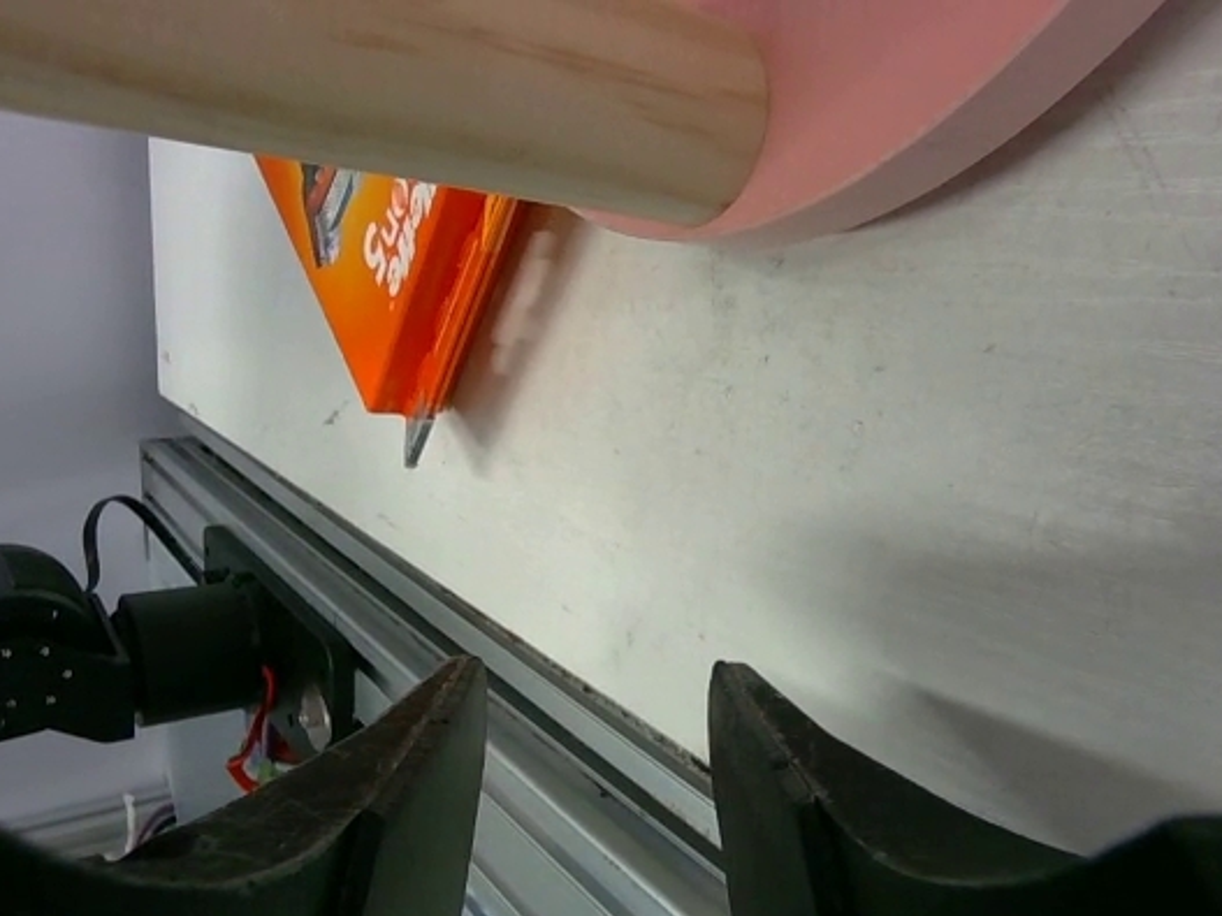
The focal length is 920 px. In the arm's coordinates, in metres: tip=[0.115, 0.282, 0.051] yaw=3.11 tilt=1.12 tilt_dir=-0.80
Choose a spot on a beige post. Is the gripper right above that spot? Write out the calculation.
Beige post: at (620, 105)
Going straight down, the gripper lands at: (784, 626)
Error right in the picture ≈ 0.017 m (measured parallel to the ground, though from here the point appears left of the landing spot)
Error up in the picture ≈ 0.081 m
Picture right, in the arm's axes = (cos(yaw), sin(yaw)) = (cos(3.11), sin(3.11)) = (-1.000, 0.032)
Picture up, in the arm's axes = (-sin(yaw), cos(yaw)) = (-0.032, -1.000)
Move = error right × picture right + error up × picture up = 0.017 × (-1.000, 0.032) + 0.081 × (-0.032, -1.000) = (-0.020, -0.080) m
Goal = tip + move = (0.115, 0.282) + (-0.020, -0.080) = (0.095, 0.202) m
Distance to move = √((-0.020)² + (-0.080)²) = 0.082 m
Lined up (within 0.02 m)? 0.082 ≥ 0.02, so no
